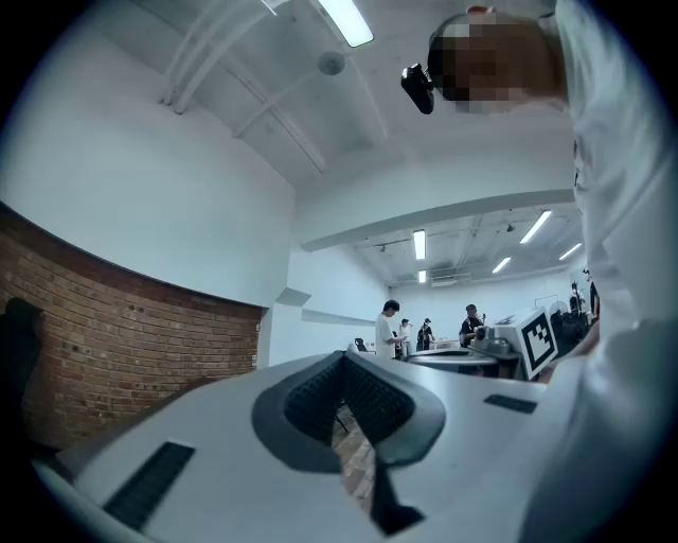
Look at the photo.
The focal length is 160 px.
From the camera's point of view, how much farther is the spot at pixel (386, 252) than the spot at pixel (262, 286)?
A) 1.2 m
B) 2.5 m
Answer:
B
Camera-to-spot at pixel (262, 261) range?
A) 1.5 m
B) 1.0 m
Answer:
A
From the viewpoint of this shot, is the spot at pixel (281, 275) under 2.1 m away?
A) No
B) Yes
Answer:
B
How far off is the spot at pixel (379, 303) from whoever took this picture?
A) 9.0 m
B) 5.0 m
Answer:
B
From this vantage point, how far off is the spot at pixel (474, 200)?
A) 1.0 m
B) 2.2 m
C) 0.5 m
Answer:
A
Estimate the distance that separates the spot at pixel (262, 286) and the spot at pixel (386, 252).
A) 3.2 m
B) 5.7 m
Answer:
A
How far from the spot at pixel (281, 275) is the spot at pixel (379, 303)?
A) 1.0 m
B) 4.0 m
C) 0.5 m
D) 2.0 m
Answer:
B
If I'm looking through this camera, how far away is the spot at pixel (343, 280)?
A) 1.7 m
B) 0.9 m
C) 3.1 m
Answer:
C
